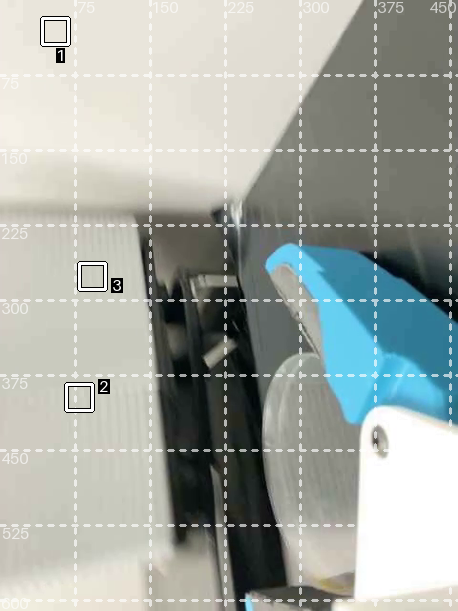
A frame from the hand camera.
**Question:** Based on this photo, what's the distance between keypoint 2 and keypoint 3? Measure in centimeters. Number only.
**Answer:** 10

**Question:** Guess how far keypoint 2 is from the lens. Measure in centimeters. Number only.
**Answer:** 33

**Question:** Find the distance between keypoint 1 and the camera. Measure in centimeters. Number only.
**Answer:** 26

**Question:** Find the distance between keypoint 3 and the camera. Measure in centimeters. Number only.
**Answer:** 37

